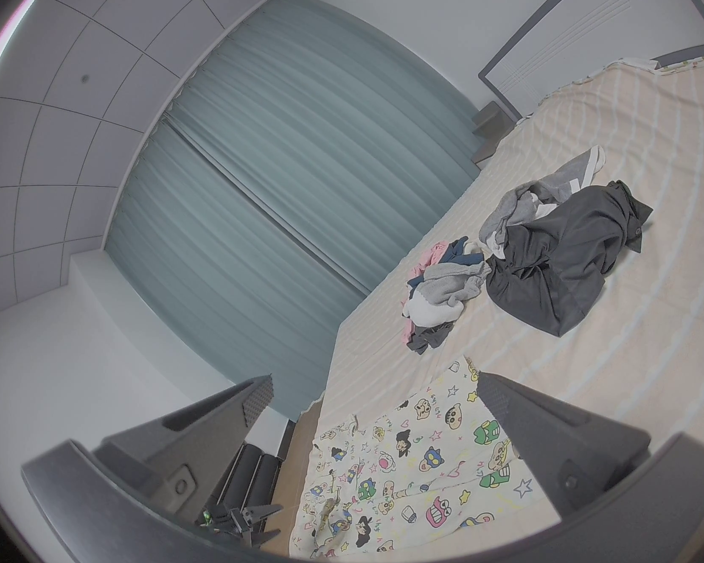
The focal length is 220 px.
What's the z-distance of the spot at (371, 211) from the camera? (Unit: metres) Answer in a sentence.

Measured from the camera, the spot at (371, 211) is 1.54 m away.

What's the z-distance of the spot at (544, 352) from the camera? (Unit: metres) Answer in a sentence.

Measured from the camera, the spot at (544, 352) is 0.28 m away.

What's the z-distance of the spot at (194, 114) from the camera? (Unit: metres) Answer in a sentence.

Measured from the camera, the spot at (194, 114) is 1.33 m away.

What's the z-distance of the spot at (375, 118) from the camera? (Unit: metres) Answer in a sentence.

Measured from the camera, the spot at (375, 118) is 1.35 m away.

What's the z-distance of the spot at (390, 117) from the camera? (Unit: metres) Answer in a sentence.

Measured from the camera, the spot at (390, 117) is 1.34 m away.

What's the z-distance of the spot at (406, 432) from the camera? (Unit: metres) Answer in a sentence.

Measured from the camera, the spot at (406, 432) is 0.41 m away.

